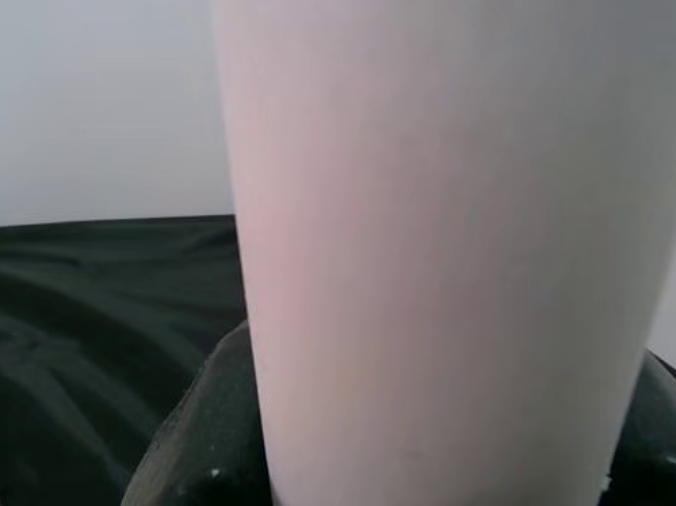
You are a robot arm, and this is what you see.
Prompt: Pixel (79,379) nearer to the lens than pixel (546,77)? Yes or no?
Response: No

Prompt: What's the z-distance of pixel (331,456) from the camera? Use millimetres. Tell me briefly.
Response: Approximately 52 mm.

Prompt: depth of pixel (633,176)
Use millimetres. Tell me briefly.
Response: The depth is 46 mm.

Prompt: Check if pixel (20,283) is closer to camera than pixel (42,406). Yes or no?
Response: No

Prompt: What distance is pixel (60,384) from the camera at? Use millimetres. Tell me briefly.
Response: 337 mm.

Prompt: how far is it pixel (20,283) to pixel (331,456)
Use millimetres. Tell me briefly.
Response: Estimated: 448 mm.

Prompt: How far is pixel (60,384) from pixel (42,406)? Use millimetres. Tell me briefly.
Response: Just about 21 mm.

